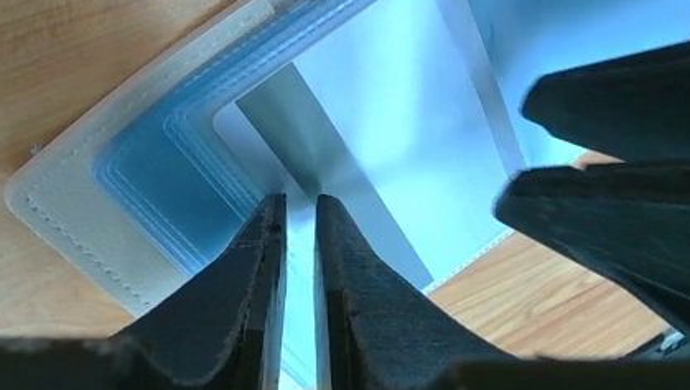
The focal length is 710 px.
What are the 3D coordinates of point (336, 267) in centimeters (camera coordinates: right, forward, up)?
(-0.1, 10.4, -1.0)

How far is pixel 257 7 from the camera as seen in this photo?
0.124 metres

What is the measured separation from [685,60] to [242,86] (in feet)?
0.272

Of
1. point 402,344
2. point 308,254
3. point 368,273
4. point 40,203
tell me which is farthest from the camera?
point 308,254

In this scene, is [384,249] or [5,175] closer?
[5,175]

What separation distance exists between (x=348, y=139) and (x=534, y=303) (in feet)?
0.438

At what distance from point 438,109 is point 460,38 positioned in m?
0.016

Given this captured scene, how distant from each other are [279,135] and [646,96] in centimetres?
7.3

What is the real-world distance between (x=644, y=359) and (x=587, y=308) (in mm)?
258

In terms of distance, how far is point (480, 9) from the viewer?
0.483ft

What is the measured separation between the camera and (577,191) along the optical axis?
5.15 inches

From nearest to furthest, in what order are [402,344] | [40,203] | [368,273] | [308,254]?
[402,344]
[368,273]
[40,203]
[308,254]

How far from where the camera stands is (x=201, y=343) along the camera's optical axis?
76 millimetres

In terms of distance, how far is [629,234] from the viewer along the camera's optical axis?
132 mm

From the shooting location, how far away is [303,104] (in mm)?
138

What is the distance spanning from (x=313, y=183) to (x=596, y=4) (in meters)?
0.078

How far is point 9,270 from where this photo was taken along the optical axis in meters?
0.134

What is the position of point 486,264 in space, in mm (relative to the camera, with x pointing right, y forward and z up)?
(43, 222, -20)

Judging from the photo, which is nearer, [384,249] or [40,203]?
[40,203]

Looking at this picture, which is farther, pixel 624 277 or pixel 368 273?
pixel 624 277

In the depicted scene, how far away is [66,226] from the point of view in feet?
0.434

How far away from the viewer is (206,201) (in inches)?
5.55

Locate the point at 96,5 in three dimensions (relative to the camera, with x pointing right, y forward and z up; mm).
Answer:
(-41, 111, 31)
